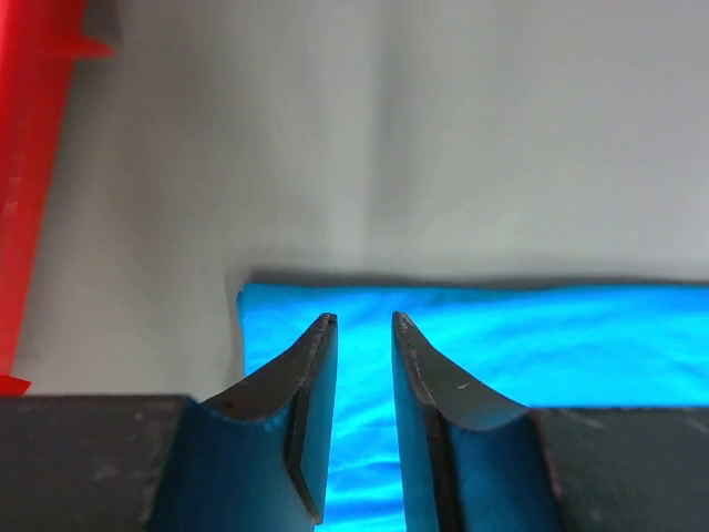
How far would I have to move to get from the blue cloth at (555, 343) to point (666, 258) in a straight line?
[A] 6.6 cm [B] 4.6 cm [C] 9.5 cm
[A]
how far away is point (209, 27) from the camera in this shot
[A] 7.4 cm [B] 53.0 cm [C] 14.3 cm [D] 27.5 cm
[C]
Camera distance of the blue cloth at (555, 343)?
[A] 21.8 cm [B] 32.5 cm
[A]
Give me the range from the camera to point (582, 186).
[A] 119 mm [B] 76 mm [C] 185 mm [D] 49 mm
[C]
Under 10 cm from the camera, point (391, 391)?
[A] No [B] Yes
[A]
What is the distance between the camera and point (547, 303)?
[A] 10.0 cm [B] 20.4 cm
[B]
